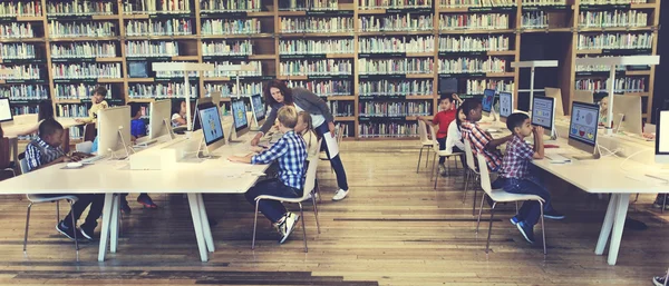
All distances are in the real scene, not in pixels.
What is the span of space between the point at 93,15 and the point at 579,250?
820 centimetres

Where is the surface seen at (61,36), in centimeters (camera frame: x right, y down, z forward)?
(-459, -180, 892)

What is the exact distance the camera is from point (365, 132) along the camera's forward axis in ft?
29.8

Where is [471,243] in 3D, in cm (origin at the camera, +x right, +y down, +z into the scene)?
(99, 73, 383)

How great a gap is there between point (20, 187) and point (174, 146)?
1.17m

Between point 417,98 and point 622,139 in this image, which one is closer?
point 622,139

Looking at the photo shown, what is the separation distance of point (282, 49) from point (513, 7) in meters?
3.79

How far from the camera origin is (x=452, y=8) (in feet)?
28.1

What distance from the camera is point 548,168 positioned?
3652 mm

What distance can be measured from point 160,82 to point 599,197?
7036mm

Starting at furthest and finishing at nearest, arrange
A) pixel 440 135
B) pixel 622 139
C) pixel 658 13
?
pixel 658 13 → pixel 440 135 → pixel 622 139

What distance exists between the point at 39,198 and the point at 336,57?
19.2 feet

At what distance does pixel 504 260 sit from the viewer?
11.4 ft

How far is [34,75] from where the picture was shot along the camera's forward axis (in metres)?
9.07

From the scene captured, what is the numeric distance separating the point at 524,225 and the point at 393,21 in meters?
5.60

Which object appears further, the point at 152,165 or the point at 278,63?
the point at 278,63

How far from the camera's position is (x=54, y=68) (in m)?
9.03

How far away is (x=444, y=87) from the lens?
873 centimetres

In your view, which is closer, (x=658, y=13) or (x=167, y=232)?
(x=167, y=232)

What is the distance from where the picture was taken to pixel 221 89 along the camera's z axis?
9133 millimetres

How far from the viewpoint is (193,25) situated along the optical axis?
29.3ft

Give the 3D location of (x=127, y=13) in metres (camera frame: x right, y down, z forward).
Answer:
(-3.44, -2.15, 8.81)

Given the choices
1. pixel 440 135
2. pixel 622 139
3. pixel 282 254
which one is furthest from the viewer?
pixel 440 135
